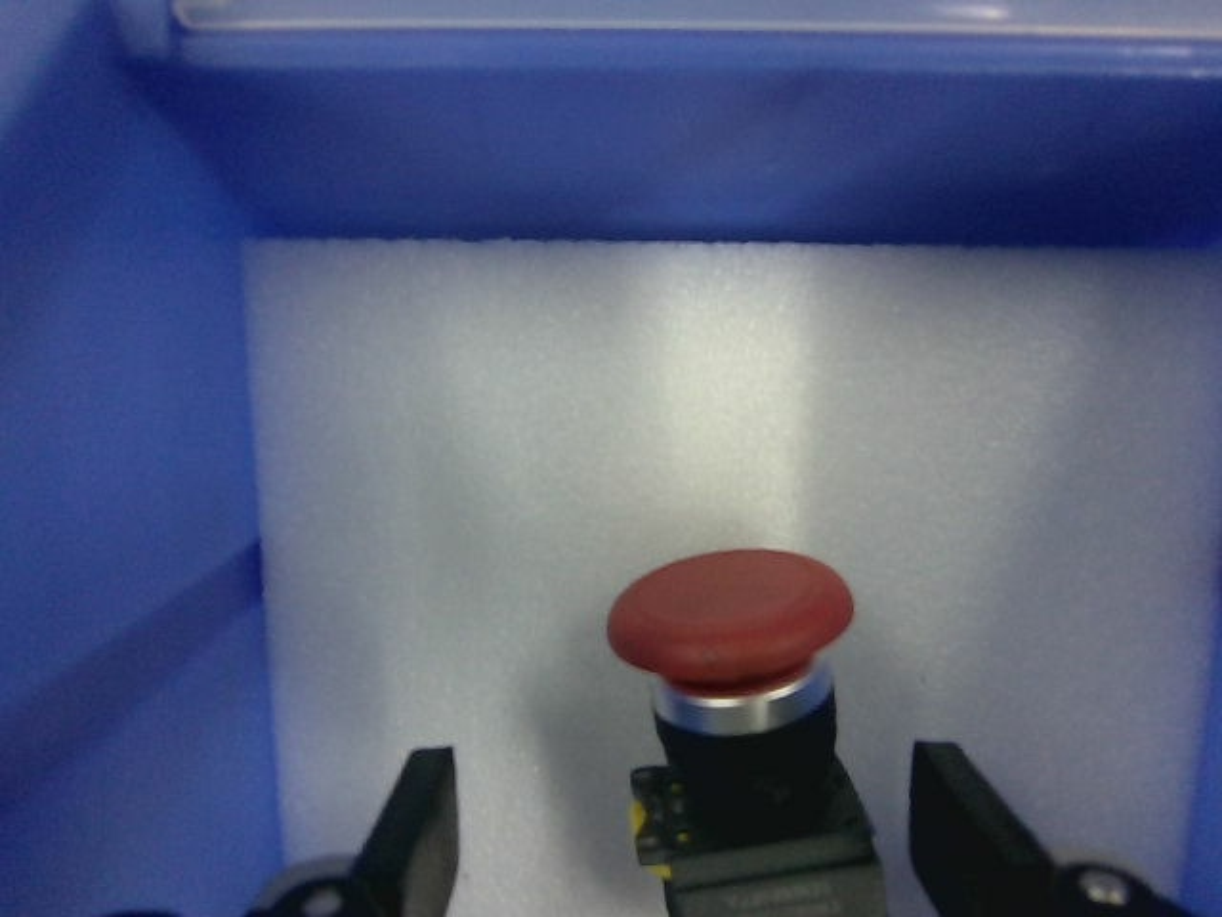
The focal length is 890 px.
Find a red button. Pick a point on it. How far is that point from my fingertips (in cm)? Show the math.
Where the fingertips would meet: pixel (680, 778), depth ~ 16.0 cm
Red button: pixel (736, 621), depth ~ 13.5 cm
Ahead = object depth - fingertip depth = 13.5 - 16.0 = -2.5 cm
Right of the fingertips ~ 0.7 cm
Down from the fingertips ~ -3.3 cm
Total distance = sqrt(ahead**2 + right**2 + down**2) = sqrt((-2.5)**2 + 0.7**2 + (-3.3)**2) = 4.2 cm
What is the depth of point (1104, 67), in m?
0.114
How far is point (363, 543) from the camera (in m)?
0.162
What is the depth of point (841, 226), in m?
0.151
